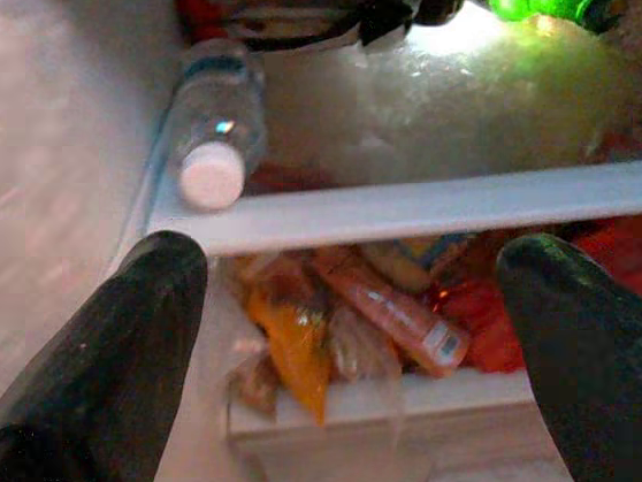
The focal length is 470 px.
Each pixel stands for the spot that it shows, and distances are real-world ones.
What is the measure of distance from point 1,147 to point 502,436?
1.580 ft

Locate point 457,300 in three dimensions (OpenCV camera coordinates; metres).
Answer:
(0.120, 0.052, 0.411)

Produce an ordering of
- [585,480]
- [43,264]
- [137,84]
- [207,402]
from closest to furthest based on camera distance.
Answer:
[585,480]
[43,264]
[137,84]
[207,402]

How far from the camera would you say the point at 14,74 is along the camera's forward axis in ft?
0.439

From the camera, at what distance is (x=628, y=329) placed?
0.066 m

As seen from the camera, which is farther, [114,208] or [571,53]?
[571,53]

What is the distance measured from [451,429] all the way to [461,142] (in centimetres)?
26.0

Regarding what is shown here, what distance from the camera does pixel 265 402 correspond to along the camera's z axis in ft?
1.270

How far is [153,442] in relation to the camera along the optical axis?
74mm

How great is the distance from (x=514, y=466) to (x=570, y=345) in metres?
0.545

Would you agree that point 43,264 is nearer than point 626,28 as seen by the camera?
Yes

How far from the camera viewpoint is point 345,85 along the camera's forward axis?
407 millimetres

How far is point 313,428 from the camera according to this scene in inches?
15.61

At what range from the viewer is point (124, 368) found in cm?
6.3

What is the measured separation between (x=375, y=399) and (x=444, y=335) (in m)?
0.080

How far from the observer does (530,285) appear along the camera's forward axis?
0.292 feet

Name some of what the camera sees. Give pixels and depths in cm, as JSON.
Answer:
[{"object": "shelf rail", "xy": [435, 205], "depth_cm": 24.8}, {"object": "drawer", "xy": [333, 417], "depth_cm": 39.1}, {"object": "bottle", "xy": [213, 123], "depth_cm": 24.7}]

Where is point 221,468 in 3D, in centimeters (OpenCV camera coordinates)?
(-8.2, 18.8, 38.6)
